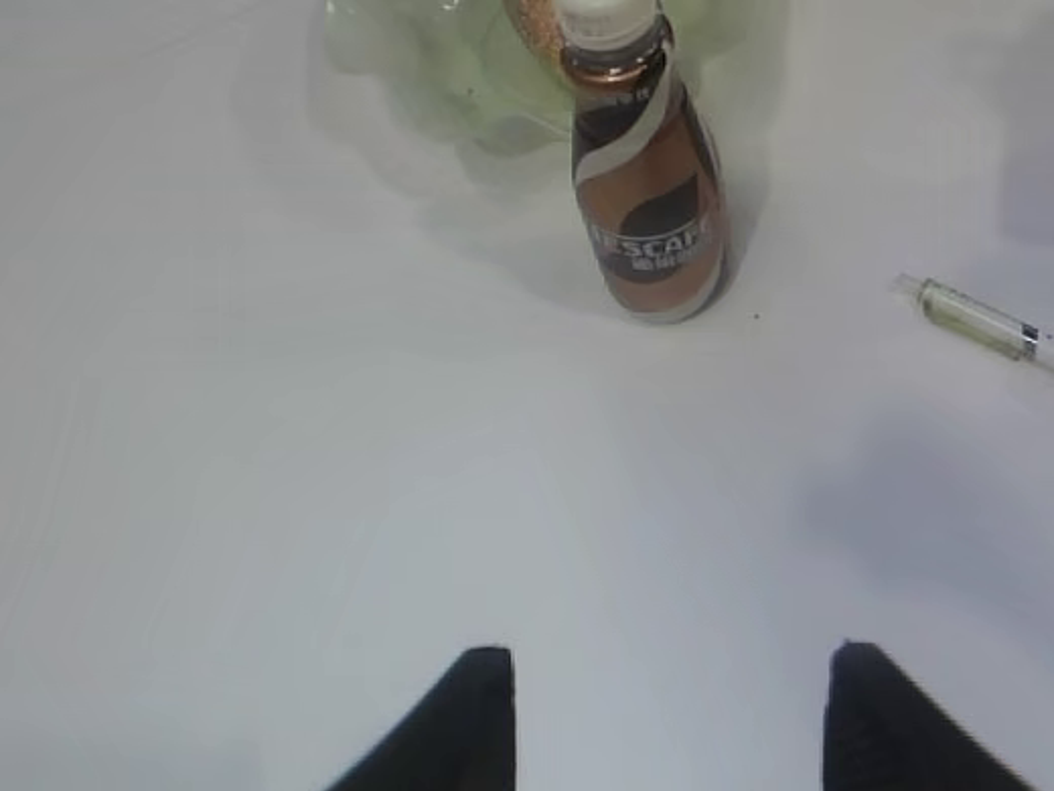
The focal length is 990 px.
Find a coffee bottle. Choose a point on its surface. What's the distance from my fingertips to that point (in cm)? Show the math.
Where the fingertips would meet: pixel (669, 718), depth ~ 12.0 cm
Coffee bottle: pixel (645, 171), depth ~ 35.3 cm
Forward = object depth - fingertip depth = 35.3 - 12.0 = 23.3 cm
Right of the fingertips ~ -0.4 cm
Down from the fingertips ~ -13.2 cm
Distance = sqrt(forward**2 + right**2 + down**2) = sqrt(23.3**2 + (-0.4)**2 + (-13.2)**2) = 26.8 cm
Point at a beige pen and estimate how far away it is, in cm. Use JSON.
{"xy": [943, 305], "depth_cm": 41.4}
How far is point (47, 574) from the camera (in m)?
0.44
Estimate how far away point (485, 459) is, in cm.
43.0
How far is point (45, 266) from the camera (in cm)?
51.0
